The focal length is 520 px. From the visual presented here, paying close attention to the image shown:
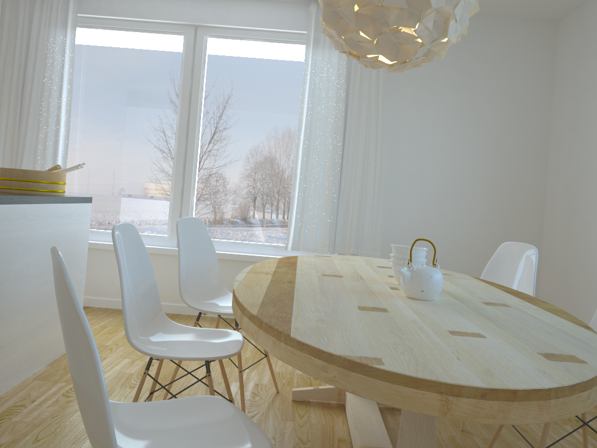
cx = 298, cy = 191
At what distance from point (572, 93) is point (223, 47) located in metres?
2.86

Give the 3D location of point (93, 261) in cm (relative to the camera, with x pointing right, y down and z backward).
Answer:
(-173, 59, -436)

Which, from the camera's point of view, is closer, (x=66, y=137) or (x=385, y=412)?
(x=385, y=412)

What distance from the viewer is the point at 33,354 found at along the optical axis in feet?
8.98

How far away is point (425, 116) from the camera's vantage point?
436cm

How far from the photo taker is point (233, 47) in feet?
14.7

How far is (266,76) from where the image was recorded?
446cm

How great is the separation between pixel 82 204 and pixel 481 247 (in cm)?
311

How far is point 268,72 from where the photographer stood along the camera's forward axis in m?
4.47

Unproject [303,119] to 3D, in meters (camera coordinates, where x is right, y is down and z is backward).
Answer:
(0.04, -0.60, -4.32)

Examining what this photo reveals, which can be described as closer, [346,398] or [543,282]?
[346,398]

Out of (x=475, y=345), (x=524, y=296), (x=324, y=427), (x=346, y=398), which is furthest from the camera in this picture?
(x=346, y=398)

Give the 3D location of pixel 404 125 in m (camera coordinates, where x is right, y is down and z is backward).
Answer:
(0.90, -0.55, -4.35)

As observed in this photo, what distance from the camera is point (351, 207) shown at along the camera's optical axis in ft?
14.0

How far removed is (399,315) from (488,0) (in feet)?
10.9

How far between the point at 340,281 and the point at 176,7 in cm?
325

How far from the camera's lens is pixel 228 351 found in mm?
1880

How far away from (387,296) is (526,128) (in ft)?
10.3

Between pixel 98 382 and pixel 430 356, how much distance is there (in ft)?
2.20

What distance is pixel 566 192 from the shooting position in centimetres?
399

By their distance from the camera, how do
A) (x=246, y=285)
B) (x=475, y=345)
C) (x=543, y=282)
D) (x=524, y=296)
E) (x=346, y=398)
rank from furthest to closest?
(x=543, y=282)
(x=346, y=398)
(x=524, y=296)
(x=246, y=285)
(x=475, y=345)

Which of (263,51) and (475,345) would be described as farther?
(263,51)

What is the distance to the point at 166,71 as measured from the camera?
447 cm
